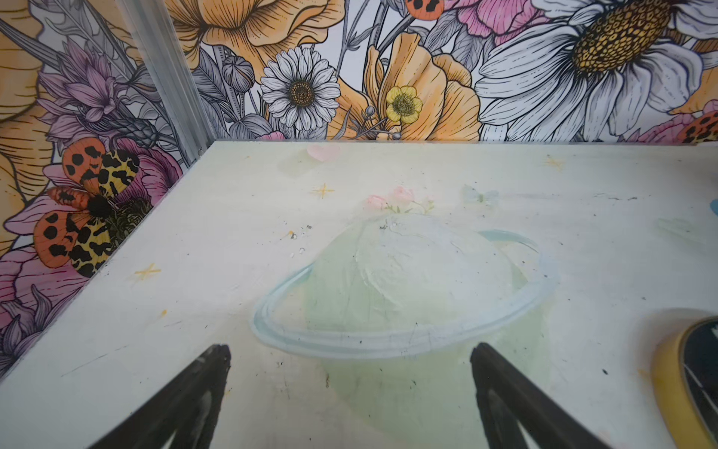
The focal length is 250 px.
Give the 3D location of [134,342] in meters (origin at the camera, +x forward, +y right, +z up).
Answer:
(0.194, -0.165, -0.091)

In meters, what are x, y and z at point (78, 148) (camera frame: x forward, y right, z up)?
(0.275, -0.296, 0.069)

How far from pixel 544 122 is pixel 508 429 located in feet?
1.573

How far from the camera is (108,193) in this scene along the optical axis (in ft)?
1.015

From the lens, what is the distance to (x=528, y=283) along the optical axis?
0.223 metres

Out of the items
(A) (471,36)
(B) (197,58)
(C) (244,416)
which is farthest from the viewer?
(B) (197,58)

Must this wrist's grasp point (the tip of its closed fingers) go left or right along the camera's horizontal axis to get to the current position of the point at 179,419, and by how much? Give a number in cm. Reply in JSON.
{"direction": "left", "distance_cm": 4.4}

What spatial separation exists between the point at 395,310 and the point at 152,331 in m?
0.195

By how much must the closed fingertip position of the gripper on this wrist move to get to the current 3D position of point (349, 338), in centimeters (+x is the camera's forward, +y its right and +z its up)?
(9.9, 0.1, -3.7)

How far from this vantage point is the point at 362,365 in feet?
0.590

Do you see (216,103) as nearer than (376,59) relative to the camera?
No

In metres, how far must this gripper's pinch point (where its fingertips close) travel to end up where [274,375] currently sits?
0.111

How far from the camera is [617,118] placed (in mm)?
407

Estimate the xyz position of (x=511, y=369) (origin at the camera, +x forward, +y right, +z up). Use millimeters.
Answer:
(80, 52, -45)

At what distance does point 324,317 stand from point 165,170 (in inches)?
14.19

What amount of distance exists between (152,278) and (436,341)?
0.254 meters

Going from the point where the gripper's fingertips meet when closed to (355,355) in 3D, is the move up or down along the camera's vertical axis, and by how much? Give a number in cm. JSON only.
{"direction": "down", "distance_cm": 4.4}

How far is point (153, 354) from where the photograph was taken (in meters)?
0.188

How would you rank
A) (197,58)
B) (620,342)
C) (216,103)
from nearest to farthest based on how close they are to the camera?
(620,342), (197,58), (216,103)

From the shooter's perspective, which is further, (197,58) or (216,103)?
(216,103)

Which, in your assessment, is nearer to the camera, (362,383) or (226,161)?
(362,383)

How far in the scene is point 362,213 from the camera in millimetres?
292

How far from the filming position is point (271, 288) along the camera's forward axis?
22.5 centimetres

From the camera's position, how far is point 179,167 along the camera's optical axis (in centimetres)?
42.7

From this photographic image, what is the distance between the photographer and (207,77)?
40.6 cm

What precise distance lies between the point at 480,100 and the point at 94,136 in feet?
1.713

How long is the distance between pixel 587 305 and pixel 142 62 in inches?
22.51
